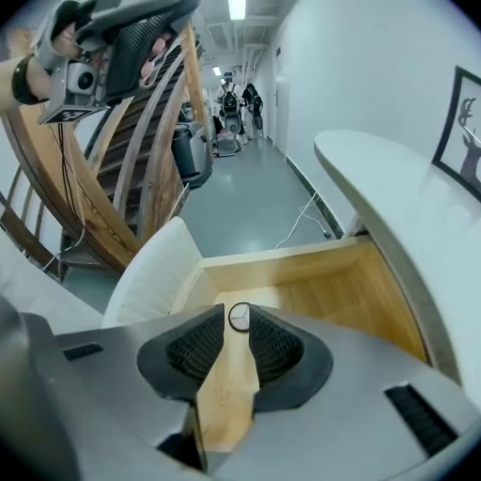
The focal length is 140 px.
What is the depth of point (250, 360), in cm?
18.1
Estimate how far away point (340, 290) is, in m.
0.231
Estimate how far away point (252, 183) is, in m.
1.594
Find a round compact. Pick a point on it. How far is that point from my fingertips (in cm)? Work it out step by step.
Where the fingertips would meet: pixel (228, 304), depth ≈ 10.7 cm
Round compact: pixel (240, 313), depth ≈ 22.1 cm
Ahead = object depth - fingertip depth = 22.1 - 10.7 = 11.4 cm
Right of the fingertips ≈ 1.1 cm
Down from the fingertips ≈ 7.3 cm
Total distance = √(ahead² + right² + down²) = √(11.4² + 1.1² + 7.3²) = 13.6 cm
